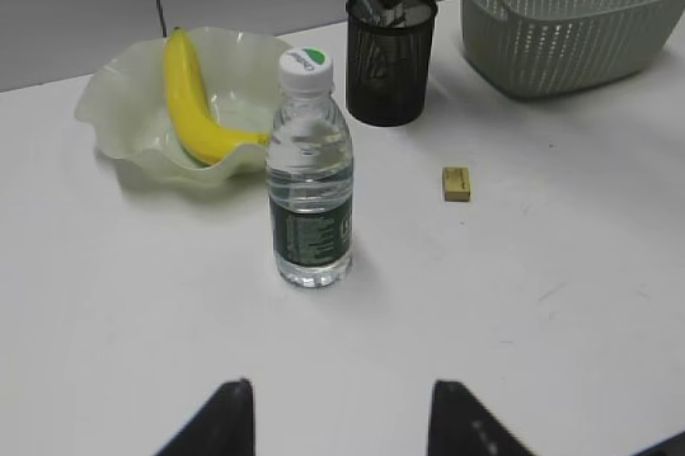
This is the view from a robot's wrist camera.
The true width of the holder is 76 millimeters.
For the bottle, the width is 55 millimeters.
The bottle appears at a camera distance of 383 millimeters.
